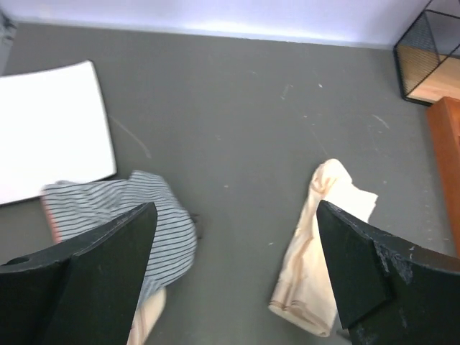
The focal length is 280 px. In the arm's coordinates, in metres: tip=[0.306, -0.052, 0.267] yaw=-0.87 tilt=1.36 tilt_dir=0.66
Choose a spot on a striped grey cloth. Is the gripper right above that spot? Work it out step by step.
Striped grey cloth: at (77, 208)
Where the gripper would land: (204, 275)
Offset right in the picture: about -0.166 m
Offset up in the picture: about 0.071 m
Picture right, in the arm's axes = (cos(yaw), sin(yaw)) = (cos(-0.87), sin(-0.87)) = (0.645, -0.764)
Picture up, in the arm's axes = (-sin(yaw), cos(yaw)) = (0.764, 0.645)
Move = offset right * picture right + offset up * picture up = -0.166 * (0.645, -0.764) + 0.071 * (0.764, 0.645) = (-0.053, 0.173) m
Target = tip + move = (0.306, -0.052) + (-0.053, 0.173) = (0.253, 0.121) m
Length of the move = sqrt((-0.053)^2 + 0.173^2) = 0.181 m
Lined up (within 0.02 m)? 0.181 >= 0.02, so no
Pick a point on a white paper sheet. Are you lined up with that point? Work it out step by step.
White paper sheet: at (54, 136)
Where the gripper would land: (204, 275)
Offset right in the picture: about -0.228 m
Offset up in the picture: about 0.181 m
Picture right, in the arm's axes = (cos(yaw), sin(yaw)) = (cos(-0.87), sin(-0.87)) = (0.645, -0.764)
Picture up, in the arm's axes = (-sin(yaw), cos(yaw)) = (0.764, 0.645)
Move = offset right * picture right + offset up * picture up = -0.228 * (0.645, -0.764) + 0.181 * (0.764, 0.645) = (-0.009, 0.291) m
Target = tip + move = (0.306, -0.052) + (-0.009, 0.291) = (0.297, 0.239) m
Length of the move = sqrt((-0.009)^2 + 0.291^2) = 0.291 m
Lined up (within 0.02 m)? 0.291 >= 0.02, so no
